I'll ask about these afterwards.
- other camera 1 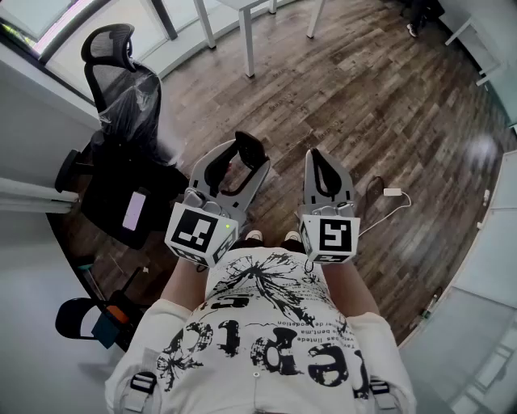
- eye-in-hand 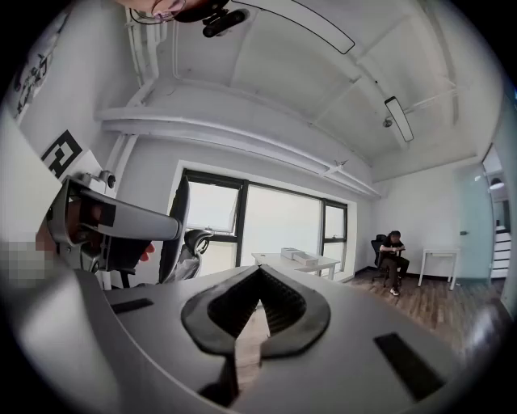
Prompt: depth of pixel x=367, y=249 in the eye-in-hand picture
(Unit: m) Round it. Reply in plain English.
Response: About 2.6 metres.

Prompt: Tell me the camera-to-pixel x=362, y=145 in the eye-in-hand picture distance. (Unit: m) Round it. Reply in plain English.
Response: The depth is 2.4 metres.

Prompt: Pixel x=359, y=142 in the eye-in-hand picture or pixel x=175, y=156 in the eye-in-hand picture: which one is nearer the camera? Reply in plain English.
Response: pixel x=175, y=156 in the eye-in-hand picture

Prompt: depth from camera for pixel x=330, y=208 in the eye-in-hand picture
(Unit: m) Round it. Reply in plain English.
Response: 2.5 metres.

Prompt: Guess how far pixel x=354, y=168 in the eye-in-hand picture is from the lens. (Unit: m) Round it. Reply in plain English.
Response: I'd say 2.4 metres.

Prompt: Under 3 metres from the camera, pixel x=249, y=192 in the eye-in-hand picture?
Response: Yes

